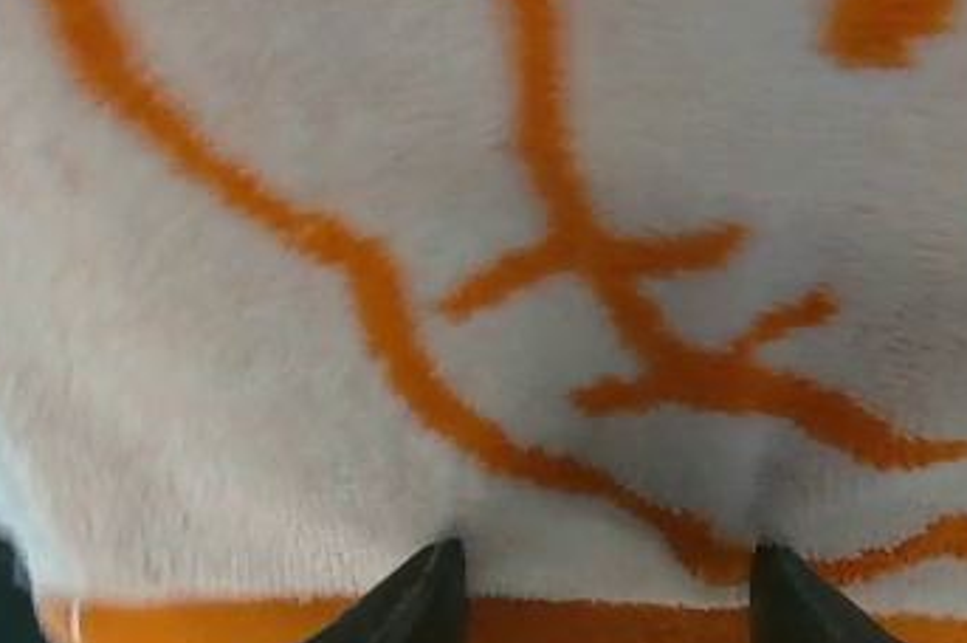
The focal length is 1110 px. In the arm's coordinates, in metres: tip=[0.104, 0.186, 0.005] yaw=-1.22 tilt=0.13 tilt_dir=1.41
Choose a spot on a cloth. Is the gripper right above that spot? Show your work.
Cloth: pixel (926, 164)
Where the gripper would land: (604, 568)
Error right in the picture ≈ 0.030 m
Error up in the picture ≈ 0.064 m
Picture right, in the arm's axes = (cos(yaw), sin(yaw)) = (cos(-1.22), sin(-1.22)) = (0.344, -0.939)
Picture up, in the arm's axes = (-sin(yaw), cos(yaw)) = (0.939, 0.344)
Move = error right × picture right + error up × picture up = 0.030 × (0.344, -0.939) + 0.064 × (0.939, 0.344) = (0.070, -0.006) m
Target = tip + move = (0.104, 0.186) + (0.070, -0.006) = (0.174, 0.180) m
Length of the move = √(0.070² + (-0.006)²) = 0.070 m
Lined up (within 0.02 m)? 0.070 ≥ 0.02, so no
